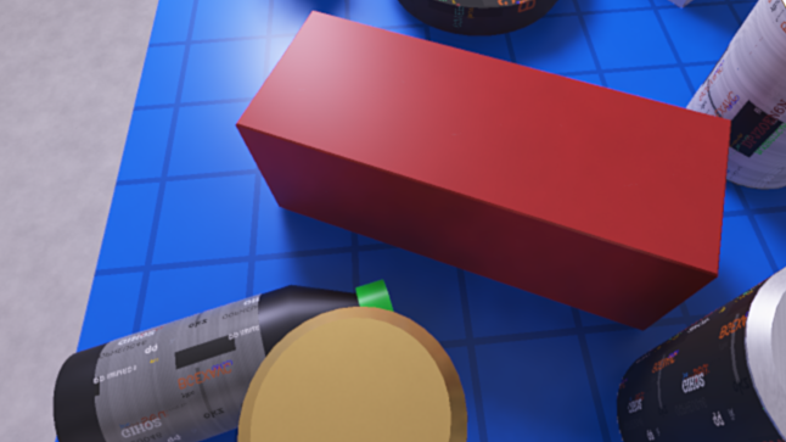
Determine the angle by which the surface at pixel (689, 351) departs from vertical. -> 0°
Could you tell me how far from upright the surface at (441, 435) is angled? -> 90°
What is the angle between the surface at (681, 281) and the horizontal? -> 90°
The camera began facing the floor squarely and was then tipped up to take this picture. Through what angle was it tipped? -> 26°
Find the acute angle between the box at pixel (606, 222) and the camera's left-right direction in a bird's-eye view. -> 22°
